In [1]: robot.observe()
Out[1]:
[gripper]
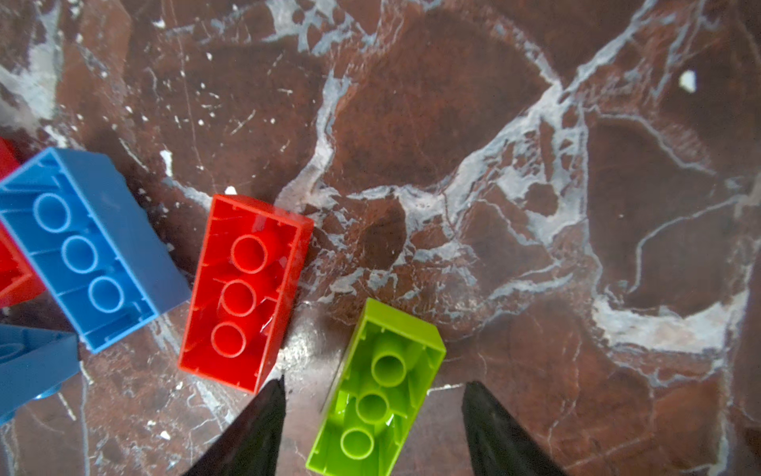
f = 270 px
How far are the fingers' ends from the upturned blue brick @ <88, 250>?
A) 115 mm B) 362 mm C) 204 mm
A)

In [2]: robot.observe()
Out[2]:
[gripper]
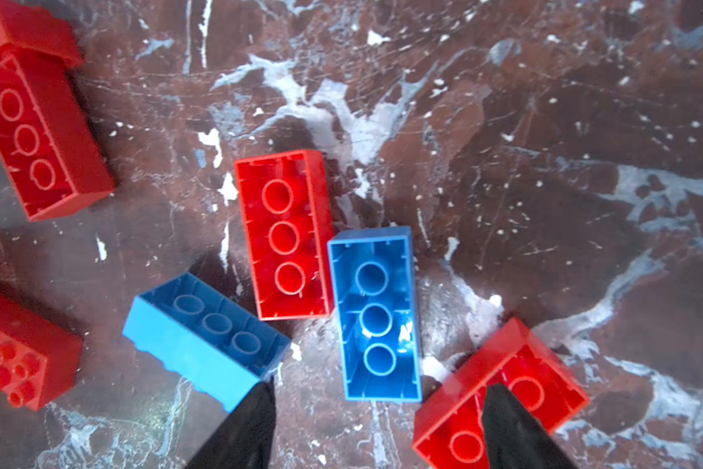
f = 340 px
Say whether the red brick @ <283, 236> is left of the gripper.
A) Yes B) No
A)

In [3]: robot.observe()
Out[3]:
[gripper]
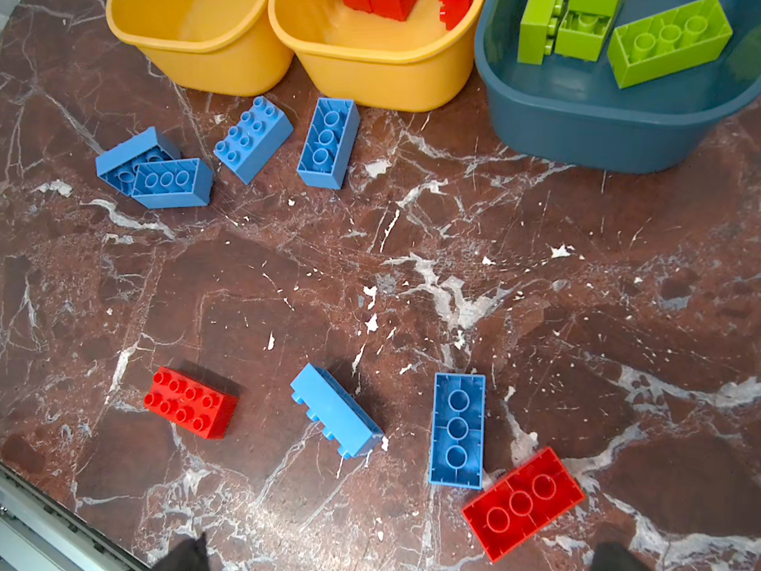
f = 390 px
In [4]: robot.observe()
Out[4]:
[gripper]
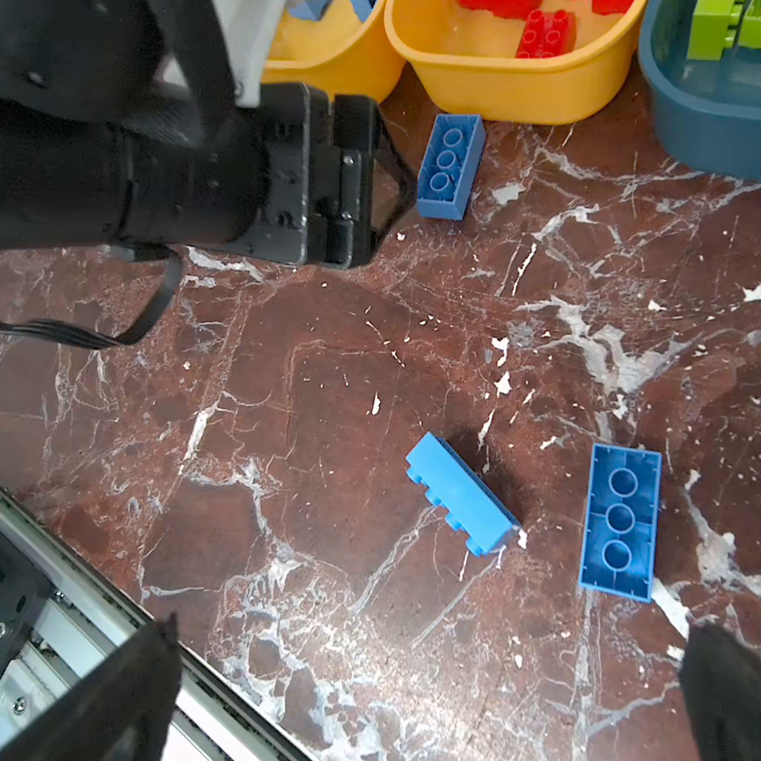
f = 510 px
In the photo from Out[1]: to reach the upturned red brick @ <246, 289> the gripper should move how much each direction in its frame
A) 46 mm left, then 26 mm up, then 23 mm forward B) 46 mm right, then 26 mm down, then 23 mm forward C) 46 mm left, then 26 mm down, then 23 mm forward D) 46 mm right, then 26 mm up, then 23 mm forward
A)

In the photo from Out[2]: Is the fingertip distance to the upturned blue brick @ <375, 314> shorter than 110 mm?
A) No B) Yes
B)

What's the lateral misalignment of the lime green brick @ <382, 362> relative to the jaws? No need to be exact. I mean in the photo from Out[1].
6 mm right

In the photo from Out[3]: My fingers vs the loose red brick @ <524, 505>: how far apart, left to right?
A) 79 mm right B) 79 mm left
A)

